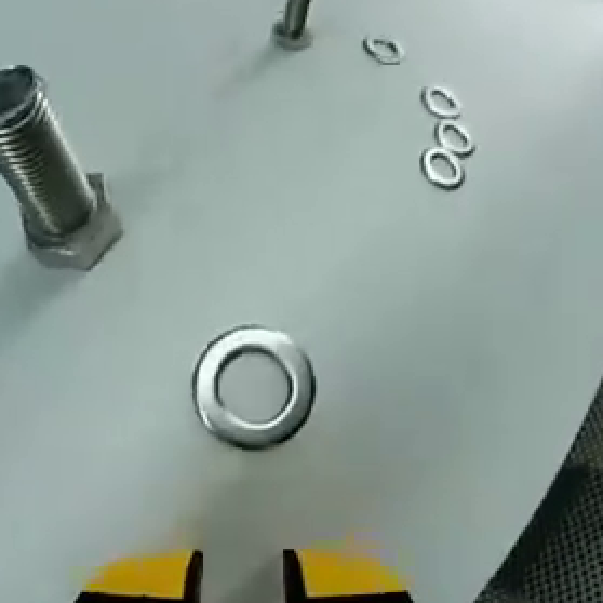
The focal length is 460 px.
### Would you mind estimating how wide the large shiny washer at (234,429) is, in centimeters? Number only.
3.7

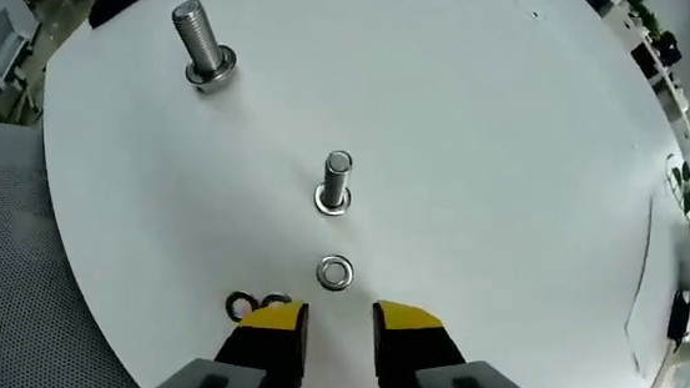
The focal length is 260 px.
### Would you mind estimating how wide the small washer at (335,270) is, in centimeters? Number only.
1.9

